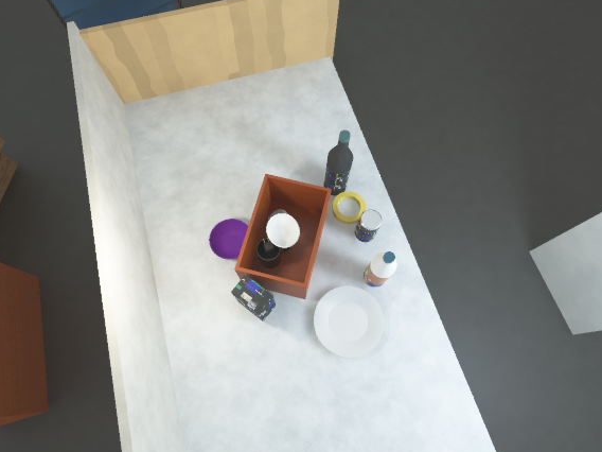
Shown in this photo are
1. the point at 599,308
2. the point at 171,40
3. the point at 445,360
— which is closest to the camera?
the point at 445,360

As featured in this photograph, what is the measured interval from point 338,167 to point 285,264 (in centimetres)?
34.4

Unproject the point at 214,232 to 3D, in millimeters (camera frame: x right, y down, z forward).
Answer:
(-272, 22, 1241)

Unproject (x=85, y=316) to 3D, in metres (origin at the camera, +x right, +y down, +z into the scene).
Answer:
(-1.012, 0.425, 1.854)

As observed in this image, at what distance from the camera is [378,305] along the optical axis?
1.181 meters

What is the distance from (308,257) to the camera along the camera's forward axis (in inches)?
49.12

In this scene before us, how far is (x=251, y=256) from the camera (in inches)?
47.55

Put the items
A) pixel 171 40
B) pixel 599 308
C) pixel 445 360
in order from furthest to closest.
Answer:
pixel 599 308 > pixel 171 40 > pixel 445 360

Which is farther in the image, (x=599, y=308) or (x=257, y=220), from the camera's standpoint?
(x=599, y=308)

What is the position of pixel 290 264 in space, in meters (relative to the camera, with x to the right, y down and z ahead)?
(-0.032, 0.122, 1.238)

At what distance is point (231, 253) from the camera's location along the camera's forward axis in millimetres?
1248

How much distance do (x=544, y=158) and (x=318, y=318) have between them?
5.813 feet

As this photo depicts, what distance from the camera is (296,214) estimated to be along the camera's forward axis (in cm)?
129.9

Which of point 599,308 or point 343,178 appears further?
point 599,308

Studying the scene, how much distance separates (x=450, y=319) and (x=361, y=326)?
2.902 ft

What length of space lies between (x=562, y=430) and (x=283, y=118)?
5.803ft

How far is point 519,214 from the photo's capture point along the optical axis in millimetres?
2063

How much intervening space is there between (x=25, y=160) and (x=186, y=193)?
139.8cm

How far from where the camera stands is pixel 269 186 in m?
1.215

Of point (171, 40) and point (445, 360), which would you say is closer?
point (445, 360)

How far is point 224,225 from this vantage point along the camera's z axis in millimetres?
1255

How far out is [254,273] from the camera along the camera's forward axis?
1057mm

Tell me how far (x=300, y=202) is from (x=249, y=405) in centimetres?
61.7
